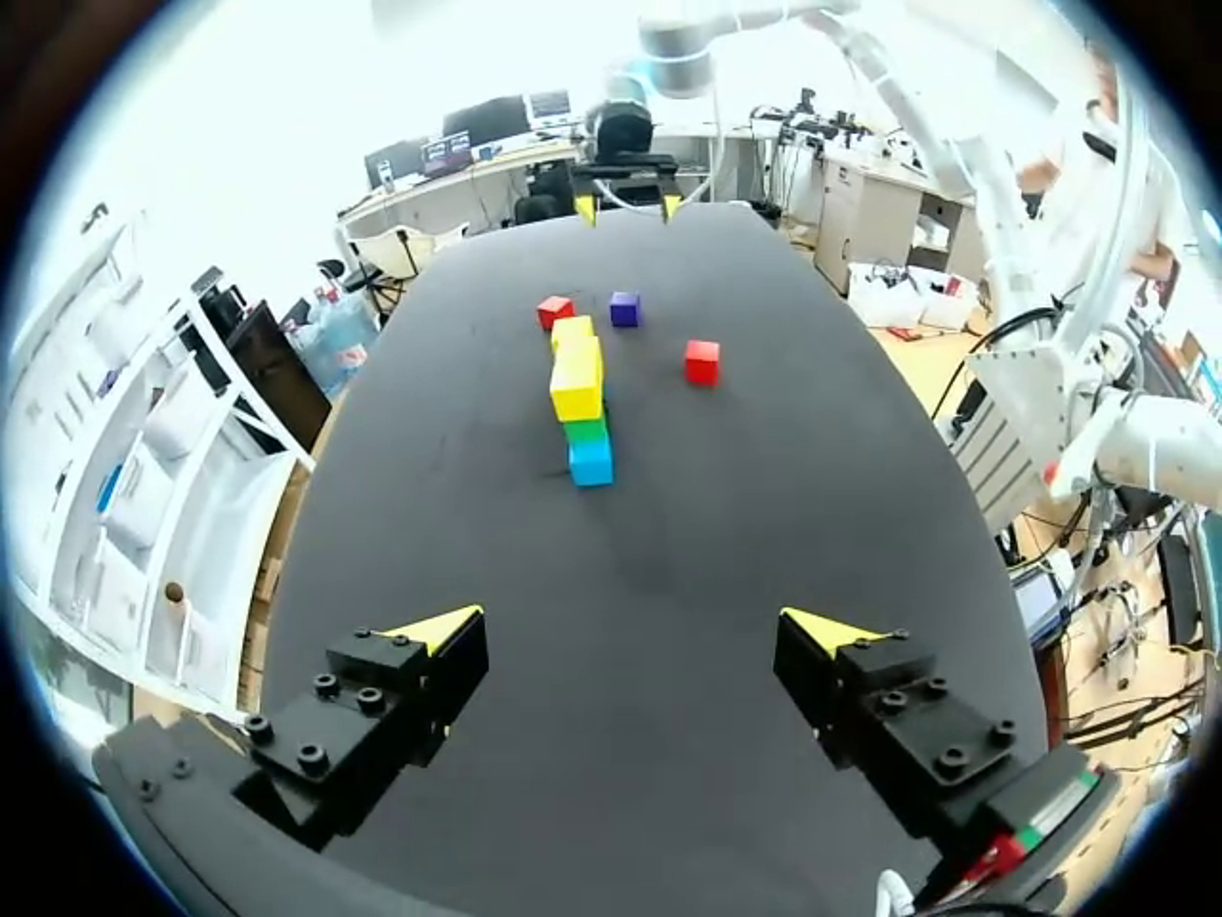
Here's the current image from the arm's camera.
Operator: If the gripper traveled in a straight line from the camera to each object, which trip would be shorter, the purple cube at pixel x=625, y=304 or the yellow cube at pixel x=579, y=362?
Robot: the yellow cube
Operator: If a grayscale depth render shows close things white and distant things black, which would be blacker, the yellow cube at pixel x=579, y=362 or the purple cube at pixel x=625, y=304?
Robot: the purple cube
